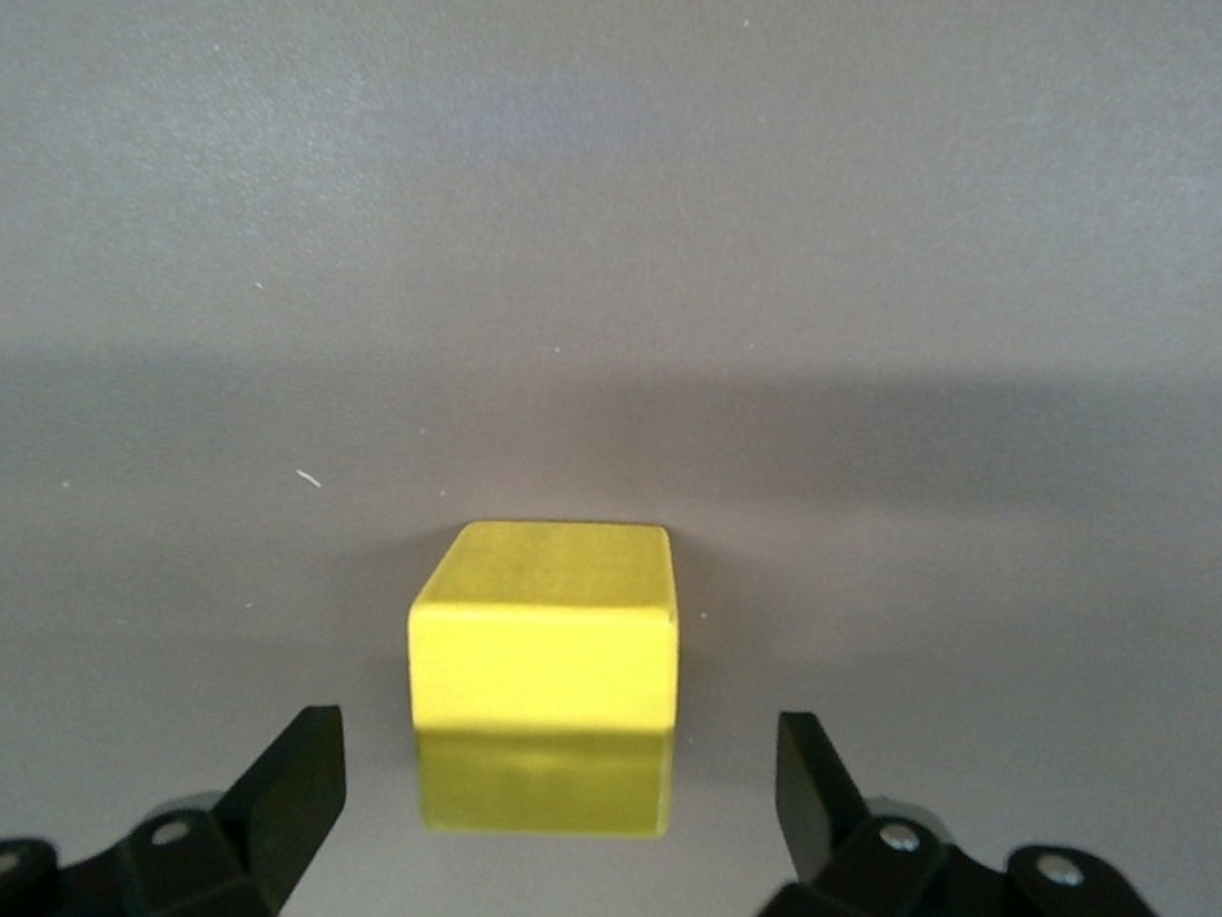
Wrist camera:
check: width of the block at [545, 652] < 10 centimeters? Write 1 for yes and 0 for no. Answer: 1
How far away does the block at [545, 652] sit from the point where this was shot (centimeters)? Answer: Approximately 12.9 centimeters
